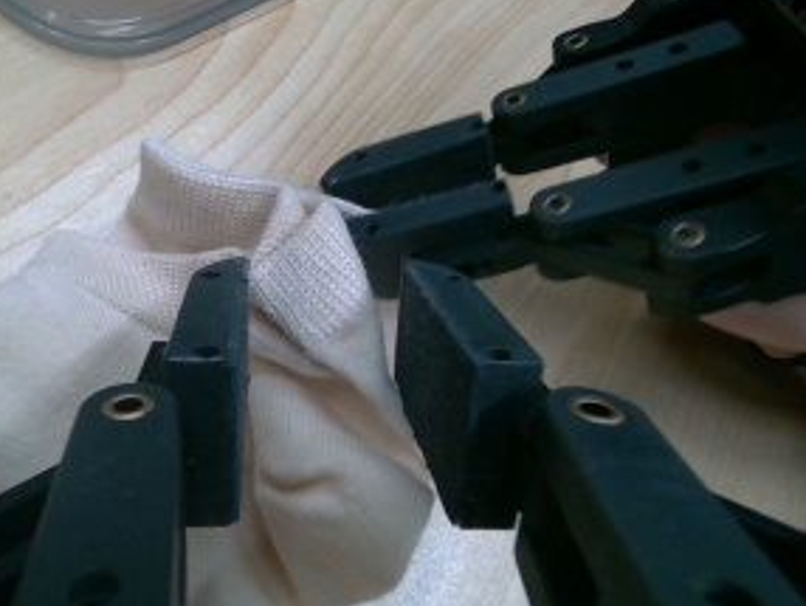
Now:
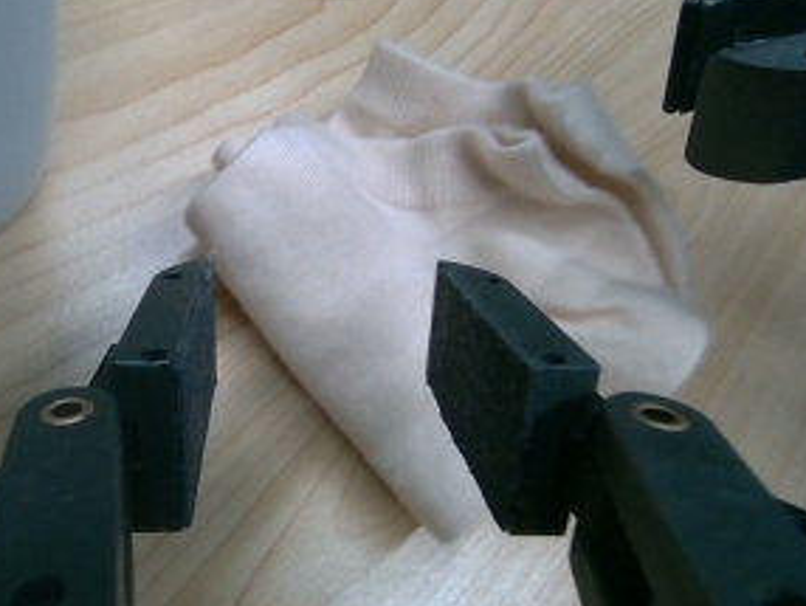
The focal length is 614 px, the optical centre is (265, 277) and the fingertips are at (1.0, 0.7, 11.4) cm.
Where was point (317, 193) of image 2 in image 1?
[62, 362]
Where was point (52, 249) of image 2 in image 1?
out of view
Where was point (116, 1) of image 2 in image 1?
out of view
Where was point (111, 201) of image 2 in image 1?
out of view
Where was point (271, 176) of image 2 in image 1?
[13, 347]
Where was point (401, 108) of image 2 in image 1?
[176, 220]
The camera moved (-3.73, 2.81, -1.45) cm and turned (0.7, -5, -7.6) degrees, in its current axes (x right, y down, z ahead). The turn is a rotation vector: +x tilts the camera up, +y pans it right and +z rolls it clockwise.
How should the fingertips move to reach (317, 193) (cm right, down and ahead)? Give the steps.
Match in image 1: (62, 362)
Lens distortion: small
With the camera's turn undone = (62, 362) rotated by (-0.7, 5, 7.6) degrees = (110, 344)
Shift in x = 110 − 317 = -207 px
Pixels from centre = 110 − 265 = -155 px
Depth = (focal length × move right − pixels from centre × move ahead) / shift = (614 × (-3.73) − (-155) × (-1.45)) / (-207) = (-2290.22 − 224.75) / (-207) = -2514.97 / (-207) = 12.1 cm
Right of the camera = (x − centre x) × depth / focal length = (317 − 265) × 12.1 / 614 = 1.0 cm
Down from the camera = (y − centre y) × depth / focal length = (193 − 277) × 12.1 / 614 = -1.7 cm
Offset = (right, down, depth) − fingertips = (1.0, -1.7, 12.1) − (1.0, 0.7, 11.4) = (0.0, -2.4, 0.7) cm
Between the fingers? no
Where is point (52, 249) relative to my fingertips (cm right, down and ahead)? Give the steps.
Match in image 1: out of view, so can't triangulate
Depth ≈ 13.2 cm
Right of the camera = (x − centre x) × depth / focal length = (52 − 265) × 13.2 / 614 = -4.6 cm
Down from the camera = (y − centre y) × depth / focal length = (249 − 277) × 13.2 / 614 = -0.6 cm
Offset = (right, down, depth) − fingertips = (-4.6, -0.6, 13.2) − (1.0, 0.7, 11.4) = (-5.6, -1.3, 1.8) cm
Between the fingers? no
